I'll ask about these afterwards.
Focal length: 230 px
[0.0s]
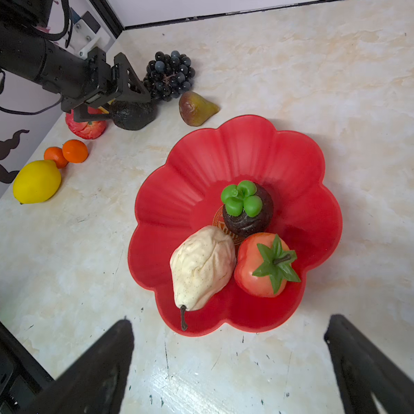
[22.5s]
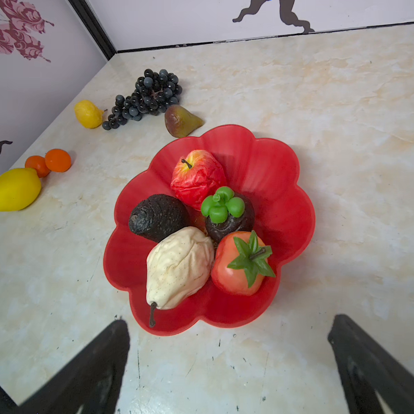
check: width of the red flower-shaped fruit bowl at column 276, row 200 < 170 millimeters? nope
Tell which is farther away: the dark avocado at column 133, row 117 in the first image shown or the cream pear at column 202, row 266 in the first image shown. the dark avocado
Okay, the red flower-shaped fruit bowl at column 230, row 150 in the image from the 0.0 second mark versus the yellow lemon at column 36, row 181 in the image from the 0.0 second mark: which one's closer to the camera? the red flower-shaped fruit bowl
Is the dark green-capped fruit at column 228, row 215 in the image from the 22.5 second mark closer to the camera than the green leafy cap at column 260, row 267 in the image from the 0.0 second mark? nope
